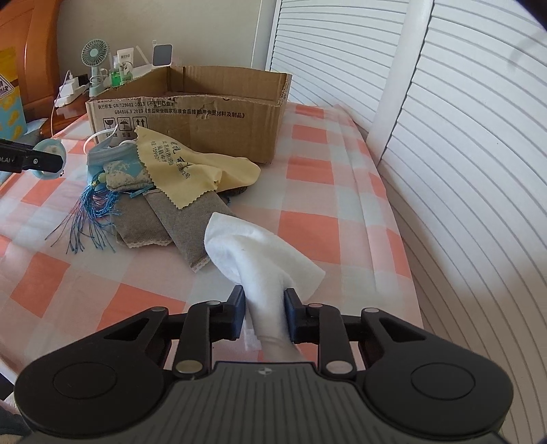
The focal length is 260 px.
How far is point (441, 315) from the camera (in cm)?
30.2
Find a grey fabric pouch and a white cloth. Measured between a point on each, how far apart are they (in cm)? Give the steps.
Grey fabric pouch: pixel (185, 225), depth ≈ 19.4 cm
White cloth: pixel (249, 255), depth ≈ 15.3 cm
Difference across the image ≈ 5.7 cm
Depth difference = 19.4 - 15.3 = 4.1 cm
Total distance = √(difference across the image² + depth difference²) = √(5.7² + 4.1²) = 7.0 cm
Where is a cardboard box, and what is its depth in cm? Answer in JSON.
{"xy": [223, 110], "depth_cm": 24.2}
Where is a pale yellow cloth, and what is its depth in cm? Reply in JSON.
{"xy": [183, 173], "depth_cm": 22.1}
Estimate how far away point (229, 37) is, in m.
0.796
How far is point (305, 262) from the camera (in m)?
0.166
